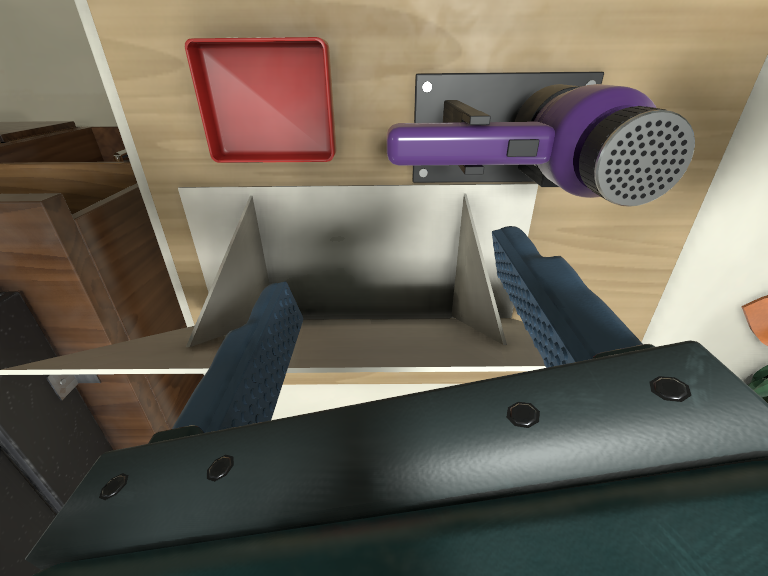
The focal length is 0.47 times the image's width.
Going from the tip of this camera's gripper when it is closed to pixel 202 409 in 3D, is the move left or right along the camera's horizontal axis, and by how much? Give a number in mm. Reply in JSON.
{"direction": "left", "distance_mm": 50}

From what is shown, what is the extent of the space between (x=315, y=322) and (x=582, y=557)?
1.553 ft

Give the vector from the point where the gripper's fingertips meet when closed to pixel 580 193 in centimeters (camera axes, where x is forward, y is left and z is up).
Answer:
(13.4, -14.8, 6.8)

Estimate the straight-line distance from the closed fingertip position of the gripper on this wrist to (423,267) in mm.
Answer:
343

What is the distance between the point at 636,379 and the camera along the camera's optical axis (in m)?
0.056

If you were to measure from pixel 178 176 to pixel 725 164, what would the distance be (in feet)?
2.090

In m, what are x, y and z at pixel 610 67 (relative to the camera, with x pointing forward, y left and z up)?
(0.378, -0.228, 0.222)

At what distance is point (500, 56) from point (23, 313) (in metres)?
0.595

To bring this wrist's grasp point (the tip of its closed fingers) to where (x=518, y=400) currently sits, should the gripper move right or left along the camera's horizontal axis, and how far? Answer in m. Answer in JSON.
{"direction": "right", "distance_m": 0.018}

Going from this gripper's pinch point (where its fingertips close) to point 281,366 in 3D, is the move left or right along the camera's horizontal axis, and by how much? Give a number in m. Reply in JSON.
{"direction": "left", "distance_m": 0.039}

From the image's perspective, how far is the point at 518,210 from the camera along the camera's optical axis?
451 millimetres

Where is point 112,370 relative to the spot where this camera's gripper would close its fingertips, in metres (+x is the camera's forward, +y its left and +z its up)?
(0.081, 0.172, -0.056)

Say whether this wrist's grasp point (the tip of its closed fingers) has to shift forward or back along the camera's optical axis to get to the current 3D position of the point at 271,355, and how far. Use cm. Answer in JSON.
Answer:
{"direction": "back", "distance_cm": 2.8}

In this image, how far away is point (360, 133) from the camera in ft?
1.344

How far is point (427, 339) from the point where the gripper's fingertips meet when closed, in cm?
20.1

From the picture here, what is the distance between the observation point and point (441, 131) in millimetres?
272

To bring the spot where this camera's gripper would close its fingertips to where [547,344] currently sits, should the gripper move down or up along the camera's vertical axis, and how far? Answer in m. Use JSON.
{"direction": "down", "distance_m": 0.019}

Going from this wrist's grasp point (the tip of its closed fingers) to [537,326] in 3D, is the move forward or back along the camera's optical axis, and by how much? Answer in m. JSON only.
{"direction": "back", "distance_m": 0.051}

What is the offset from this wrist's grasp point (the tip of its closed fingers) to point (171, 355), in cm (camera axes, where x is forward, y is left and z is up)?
(12.5, 16.0, -5.4)

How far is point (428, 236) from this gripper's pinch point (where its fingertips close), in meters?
0.326
